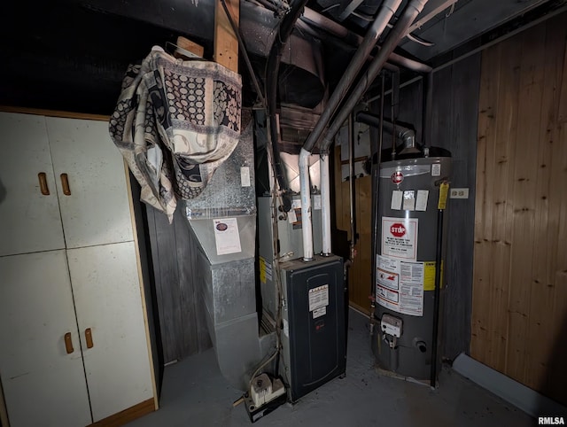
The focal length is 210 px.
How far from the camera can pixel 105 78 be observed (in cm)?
142

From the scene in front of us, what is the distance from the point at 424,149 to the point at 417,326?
1.31 m

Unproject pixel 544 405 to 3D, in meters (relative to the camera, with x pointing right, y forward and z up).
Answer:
(1.63, 1.34, -1.20)

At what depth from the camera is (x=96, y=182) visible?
4.37ft

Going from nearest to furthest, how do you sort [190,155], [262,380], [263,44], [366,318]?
1. [190,155]
2. [263,44]
3. [262,380]
4. [366,318]

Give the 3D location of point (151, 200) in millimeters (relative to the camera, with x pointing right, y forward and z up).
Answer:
(-733, 1194, 72)

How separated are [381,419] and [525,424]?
86 centimetres

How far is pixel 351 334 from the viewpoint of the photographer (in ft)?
7.58

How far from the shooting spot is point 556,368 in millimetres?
1312

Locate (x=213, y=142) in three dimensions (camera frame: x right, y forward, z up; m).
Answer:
(-0.33, 1.01, 0.34)

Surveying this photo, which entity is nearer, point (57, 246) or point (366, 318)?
point (57, 246)

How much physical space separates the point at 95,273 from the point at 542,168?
284 cm

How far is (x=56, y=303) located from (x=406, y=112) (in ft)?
9.81

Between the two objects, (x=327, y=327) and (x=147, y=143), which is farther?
(x=327, y=327)

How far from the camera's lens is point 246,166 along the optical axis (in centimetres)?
147

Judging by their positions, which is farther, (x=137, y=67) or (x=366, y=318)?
(x=366, y=318)

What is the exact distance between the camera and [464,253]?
1702mm

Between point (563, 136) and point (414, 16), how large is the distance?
1117 mm

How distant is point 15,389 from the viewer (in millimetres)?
1179

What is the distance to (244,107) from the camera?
1.43m

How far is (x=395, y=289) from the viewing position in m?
1.61

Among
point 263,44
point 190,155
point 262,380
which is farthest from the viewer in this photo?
point 262,380

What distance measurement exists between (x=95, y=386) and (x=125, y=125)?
5.31 ft
